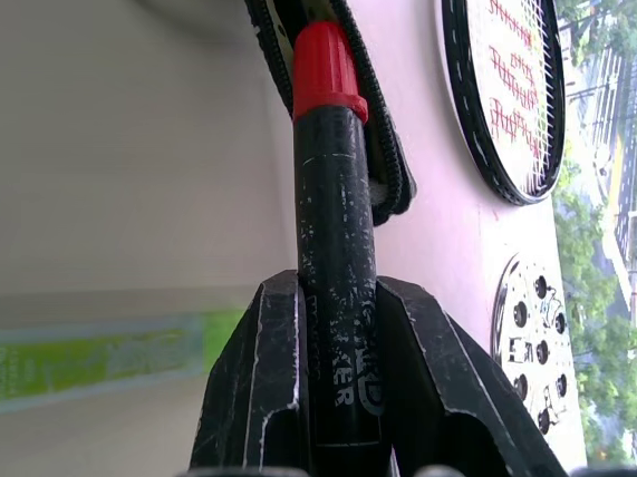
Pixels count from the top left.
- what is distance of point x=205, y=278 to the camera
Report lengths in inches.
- 7.1 in
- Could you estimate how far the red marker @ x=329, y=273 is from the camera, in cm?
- 8.7 cm
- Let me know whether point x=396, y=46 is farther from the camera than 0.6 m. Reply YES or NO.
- NO
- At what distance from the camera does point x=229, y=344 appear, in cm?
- 6.9 cm
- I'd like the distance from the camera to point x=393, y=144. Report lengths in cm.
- 12.0 cm
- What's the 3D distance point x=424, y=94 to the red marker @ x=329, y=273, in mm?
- 272 mm
